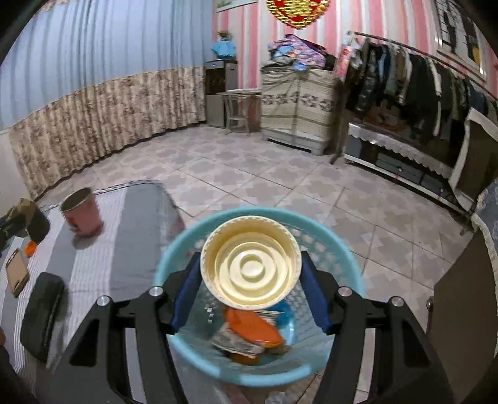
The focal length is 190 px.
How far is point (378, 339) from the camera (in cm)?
5.1
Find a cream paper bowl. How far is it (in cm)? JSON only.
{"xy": [249, 257], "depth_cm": 12.4}
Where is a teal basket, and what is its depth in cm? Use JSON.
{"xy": [331, 255], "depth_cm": 25.9}
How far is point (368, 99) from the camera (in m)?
1.157
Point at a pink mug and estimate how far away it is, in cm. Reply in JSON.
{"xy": [89, 226], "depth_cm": 24.7}
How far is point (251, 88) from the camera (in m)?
2.263
